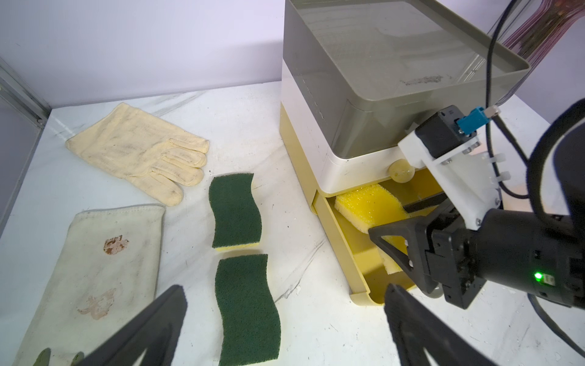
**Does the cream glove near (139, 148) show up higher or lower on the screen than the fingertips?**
Higher.

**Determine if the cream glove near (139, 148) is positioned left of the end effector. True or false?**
True.

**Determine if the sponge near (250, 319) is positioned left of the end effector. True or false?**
True.

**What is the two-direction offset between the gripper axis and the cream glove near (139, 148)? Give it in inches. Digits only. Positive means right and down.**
-10.8, 1.4

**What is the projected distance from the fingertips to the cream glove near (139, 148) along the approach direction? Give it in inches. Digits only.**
11.9

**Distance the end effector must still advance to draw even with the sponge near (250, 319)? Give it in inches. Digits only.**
3.5

